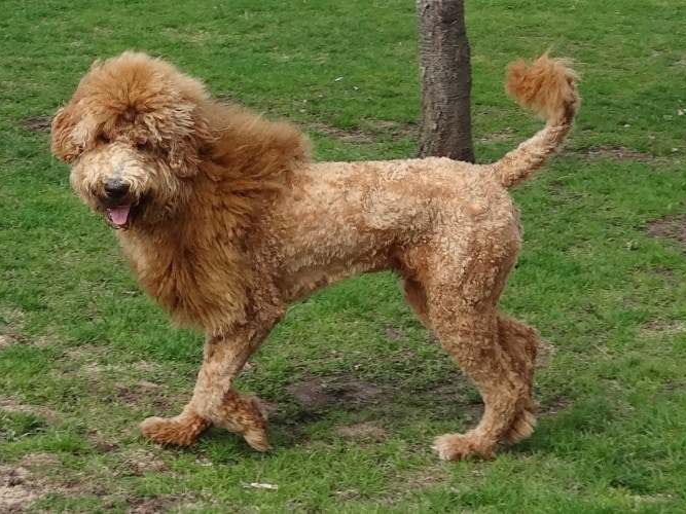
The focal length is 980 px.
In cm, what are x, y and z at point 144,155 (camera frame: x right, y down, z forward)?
(-79, -40, 386)

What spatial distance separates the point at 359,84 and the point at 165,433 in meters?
7.23

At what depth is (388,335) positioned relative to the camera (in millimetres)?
5653

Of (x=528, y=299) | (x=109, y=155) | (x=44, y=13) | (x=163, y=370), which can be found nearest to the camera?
(x=109, y=155)

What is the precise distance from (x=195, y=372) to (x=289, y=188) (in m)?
1.32

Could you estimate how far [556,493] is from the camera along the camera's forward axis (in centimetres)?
394

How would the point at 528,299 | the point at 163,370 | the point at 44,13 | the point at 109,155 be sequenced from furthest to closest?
the point at 44,13, the point at 528,299, the point at 163,370, the point at 109,155

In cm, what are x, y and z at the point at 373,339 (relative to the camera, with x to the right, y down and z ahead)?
(18, 47, 556)

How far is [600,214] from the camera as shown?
7.43 meters

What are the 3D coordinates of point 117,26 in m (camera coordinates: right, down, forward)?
(-3.00, -3.07, 12.98)

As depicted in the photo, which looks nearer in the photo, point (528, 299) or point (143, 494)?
point (143, 494)

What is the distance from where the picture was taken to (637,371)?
5.13 m

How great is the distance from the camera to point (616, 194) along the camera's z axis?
25.5 ft

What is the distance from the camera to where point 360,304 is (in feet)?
19.6

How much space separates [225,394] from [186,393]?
27.7 inches

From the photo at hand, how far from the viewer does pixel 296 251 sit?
423 cm

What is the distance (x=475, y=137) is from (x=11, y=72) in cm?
520

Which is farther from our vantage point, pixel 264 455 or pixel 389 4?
pixel 389 4

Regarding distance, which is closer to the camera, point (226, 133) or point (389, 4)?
point (226, 133)

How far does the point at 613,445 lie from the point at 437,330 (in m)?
0.93

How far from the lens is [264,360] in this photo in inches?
208

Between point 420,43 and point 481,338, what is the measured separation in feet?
13.9

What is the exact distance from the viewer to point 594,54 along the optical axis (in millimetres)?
12554
